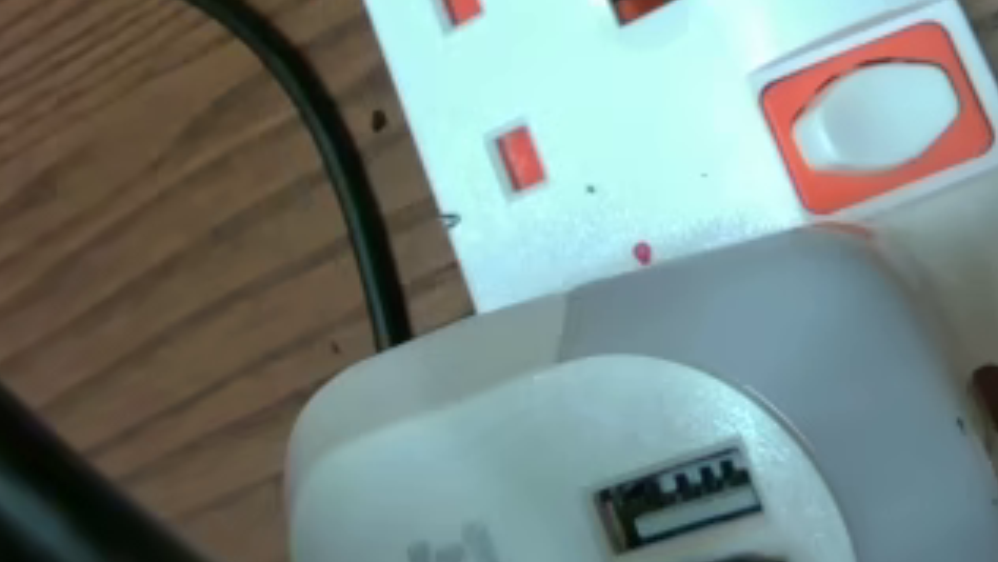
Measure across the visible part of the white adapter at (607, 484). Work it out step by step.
Actual span ≈ 6.2 cm
Edges: (288, 484), (996, 484)
Span in pixels = 996 - 288 = 708 px
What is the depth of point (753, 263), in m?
0.086
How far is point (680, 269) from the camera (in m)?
0.088
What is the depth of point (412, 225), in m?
0.160
